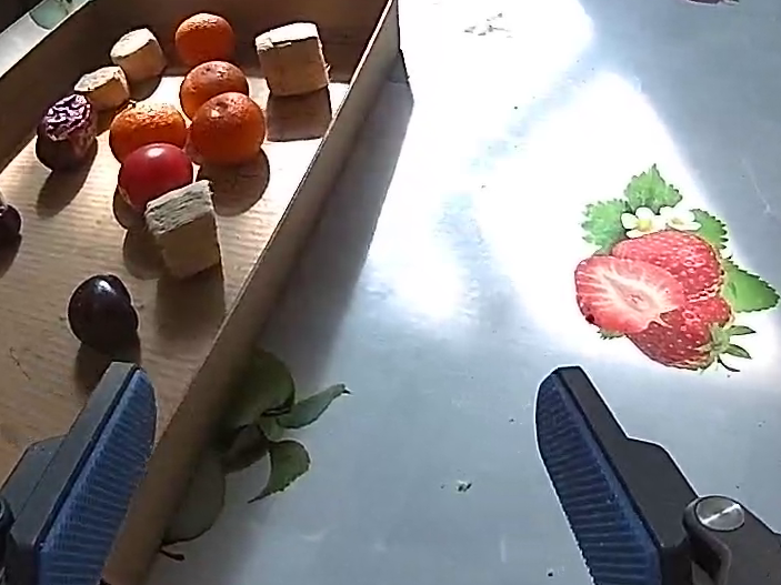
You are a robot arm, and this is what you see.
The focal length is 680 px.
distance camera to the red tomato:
26.7 centimetres
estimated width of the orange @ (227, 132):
3.2 centimetres
